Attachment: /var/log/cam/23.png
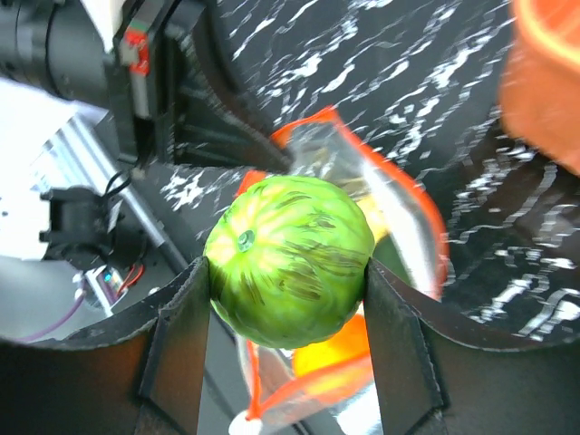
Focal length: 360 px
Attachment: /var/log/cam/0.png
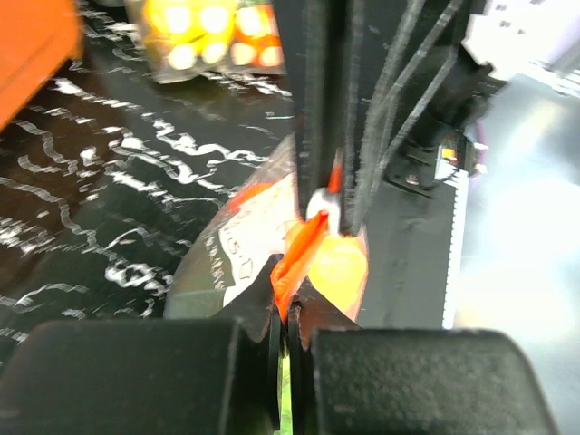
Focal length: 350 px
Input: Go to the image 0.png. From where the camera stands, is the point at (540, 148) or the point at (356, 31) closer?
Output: point at (356, 31)
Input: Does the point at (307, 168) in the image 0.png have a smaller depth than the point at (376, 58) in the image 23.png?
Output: yes
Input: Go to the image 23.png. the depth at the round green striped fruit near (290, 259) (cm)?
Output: 12.6
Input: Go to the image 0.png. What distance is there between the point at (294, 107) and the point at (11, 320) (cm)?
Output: 35.5
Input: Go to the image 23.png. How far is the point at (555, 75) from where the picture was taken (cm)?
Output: 28.1
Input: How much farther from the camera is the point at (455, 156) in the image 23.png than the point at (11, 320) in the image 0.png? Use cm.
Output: 10.9
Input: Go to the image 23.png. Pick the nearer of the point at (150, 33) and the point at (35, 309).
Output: point at (150, 33)
